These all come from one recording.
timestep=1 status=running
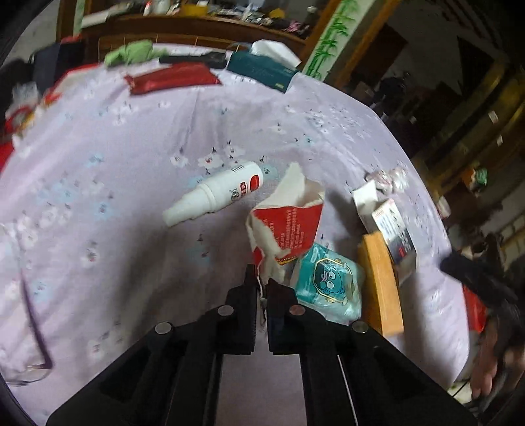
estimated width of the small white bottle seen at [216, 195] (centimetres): 3.1
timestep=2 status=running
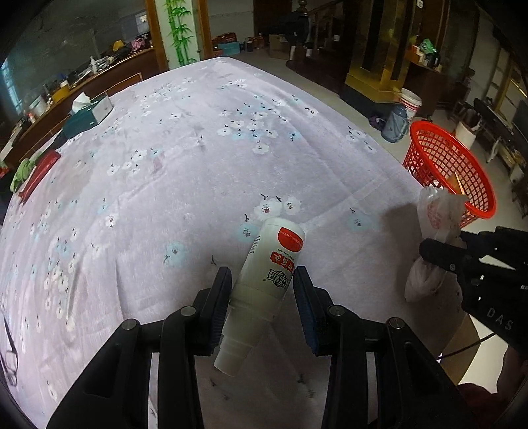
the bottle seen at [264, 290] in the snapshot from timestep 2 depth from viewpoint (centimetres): 9.9
